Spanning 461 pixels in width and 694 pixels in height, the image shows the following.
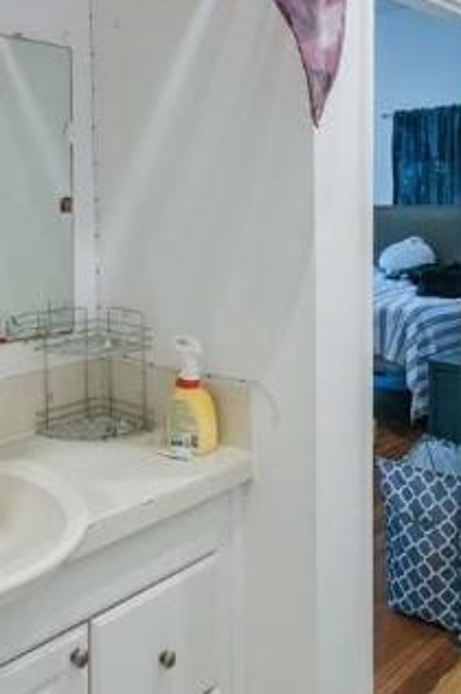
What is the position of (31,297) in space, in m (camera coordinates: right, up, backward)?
(-0.48, 0.13, -1.81)

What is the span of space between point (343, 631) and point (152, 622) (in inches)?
18.5

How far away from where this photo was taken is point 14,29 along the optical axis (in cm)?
170

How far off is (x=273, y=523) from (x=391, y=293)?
3.11m

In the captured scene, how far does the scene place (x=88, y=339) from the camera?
1930 millimetres

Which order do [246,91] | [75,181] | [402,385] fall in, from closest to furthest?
[246,91], [75,181], [402,385]

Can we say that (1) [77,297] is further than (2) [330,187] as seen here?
Yes

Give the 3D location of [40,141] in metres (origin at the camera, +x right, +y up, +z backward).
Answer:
(-0.46, 0.50, -1.78)

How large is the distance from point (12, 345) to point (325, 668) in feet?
3.21

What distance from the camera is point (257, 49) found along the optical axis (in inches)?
60.9

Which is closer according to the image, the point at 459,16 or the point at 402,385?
the point at 459,16

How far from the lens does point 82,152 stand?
189 centimetres

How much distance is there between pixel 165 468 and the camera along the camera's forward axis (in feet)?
5.29

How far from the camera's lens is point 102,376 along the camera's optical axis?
1981mm

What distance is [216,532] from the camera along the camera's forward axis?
1.70 meters

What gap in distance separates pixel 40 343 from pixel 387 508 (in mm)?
1484

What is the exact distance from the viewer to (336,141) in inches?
61.6

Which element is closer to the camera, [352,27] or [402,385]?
[352,27]

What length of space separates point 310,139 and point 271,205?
16 cm

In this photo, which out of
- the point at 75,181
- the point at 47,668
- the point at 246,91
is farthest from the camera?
the point at 75,181

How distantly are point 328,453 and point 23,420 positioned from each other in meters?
0.71

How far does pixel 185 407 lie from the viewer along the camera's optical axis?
1.70 meters

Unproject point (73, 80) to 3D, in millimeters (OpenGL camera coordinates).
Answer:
(-397, 677, -1838)
